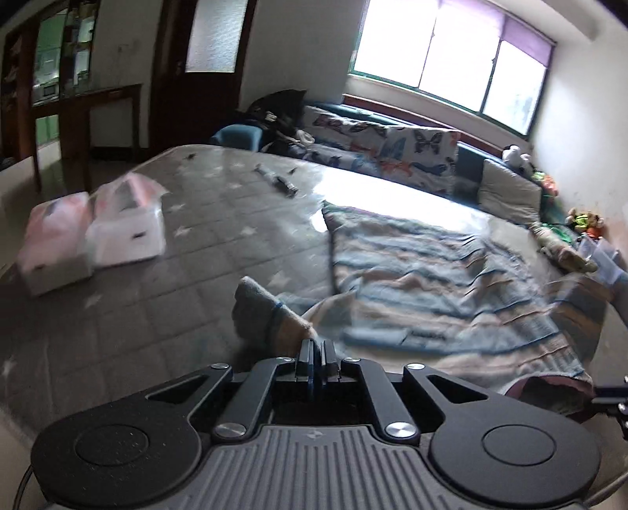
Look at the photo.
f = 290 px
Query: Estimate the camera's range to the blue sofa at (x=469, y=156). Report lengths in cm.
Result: 185.9 centimetres
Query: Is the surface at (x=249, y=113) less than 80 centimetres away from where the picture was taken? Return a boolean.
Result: False
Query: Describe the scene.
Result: A black gripper faces a large surface with a grey quilted-looking covering, on which a rumpled striped garment or cloth lies near two pink and white packages. Behind it is a blue sofa with patterned cushions and some stuffed toys under a wide, bright window. A dark door with a frosted pane and a wooden table are at the back left.
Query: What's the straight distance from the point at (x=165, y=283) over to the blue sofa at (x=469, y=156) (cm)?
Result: 224.4 centimetres
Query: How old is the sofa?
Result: I can't tell the sofa's age from a photo.
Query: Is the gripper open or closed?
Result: It looks closed.
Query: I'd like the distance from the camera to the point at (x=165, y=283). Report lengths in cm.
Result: 27.2 centimetres
